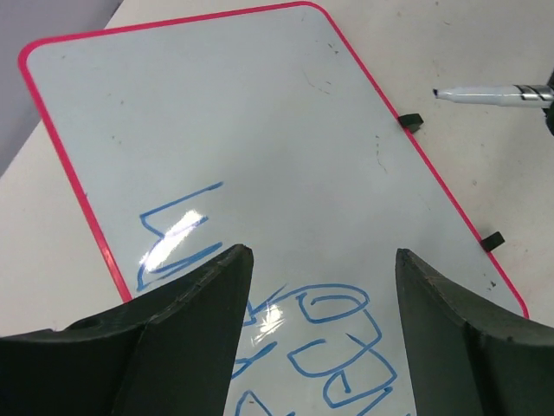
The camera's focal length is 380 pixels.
* **the marker located at (512, 95) lateral side relative to the gripper:** right
* **sideways alignment to the whiteboard located at (229, 139):** 87 mm left
* **the whiteboard located at (229, 139) along-axis offset from the jaw tips:** 173 mm
